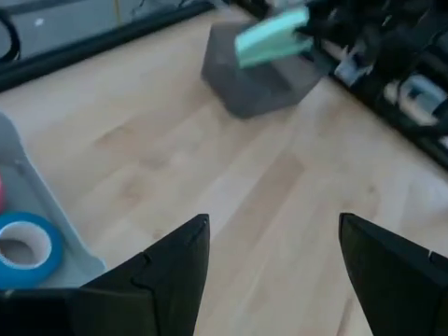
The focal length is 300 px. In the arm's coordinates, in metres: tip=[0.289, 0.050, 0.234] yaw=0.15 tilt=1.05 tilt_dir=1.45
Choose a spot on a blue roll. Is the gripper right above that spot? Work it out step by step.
Blue roll: pixel (14, 253)
Where the gripper would land: (151, 329)
Gap right in the picture ≈ -0.132 m
Gap up in the picture ≈ 0.051 m
Picture right, in the arm's axes = (cos(yaw), sin(yaw)) = (cos(0.15), sin(0.15)) = (0.989, 0.149)
Picture up, in the arm's axes = (-sin(yaw), cos(yaw)) = (-0.149, 0.989)
Move = gap right · picture right + gap up · picture up = -0.132 · (0.989, 0.149) + 0.051 · (-0.149, 0.989) = (-0.138, 0.031) m
Goal = tip + move = (0.289, 0.050) + (-0.138, 0.031) = (0.151, 0.081) m
Length of the move = √((-0.138)² + 0.031²) = 0.141 m
Lined up (within 0.02 m)? 0.141 ≥ 0.02, so no
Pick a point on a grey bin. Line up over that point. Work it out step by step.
Grey bin: pixel (273, 91)
Where the gripper would land: (151, 329)
Gap right in the picture ≈ 0.110 m
Gap up in the picture ≈ 0.319 m
Picture right, in the arm's axes = (cos(yaw), sin(yaw)) = (cos(0.15), sin(0.15)) = (0.989, 0.149)
Picture up, in the arm's axes = (-sin(yaw), cos(yaw)) = (-0.149, 0.989)
Move = gap right · picture right + gap up · picture up = 0.110 · (0.989, 0.149) + 0.319 · (-0.149, 0.989) = (0.061, 0.332) m
Goal = tip + move = (0.289, 0.050) + (0.061, 0.332) = (0.350, 0.382) m
Length of the move = √(0.061² + 0.332²) = 0.338 m
Lined up before moving (within 0.02 m)? 0.338 ≥ 0.02, so no
